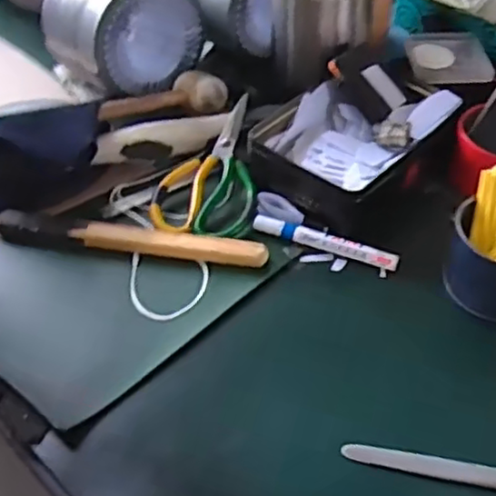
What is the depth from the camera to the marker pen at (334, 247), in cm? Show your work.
Opposite edges: (254, 219), (397, 266)
Actual size across the line of sight ≈ 14.2 cm
Size in pixels = sqrt((397 - 254)^2 + (266 - 219)^2) = 151 px
Focal length ≈ 660 px
Depth = focal length * actual size / size in pixels = 660 * 14.2 / 151 = 62.1 cm
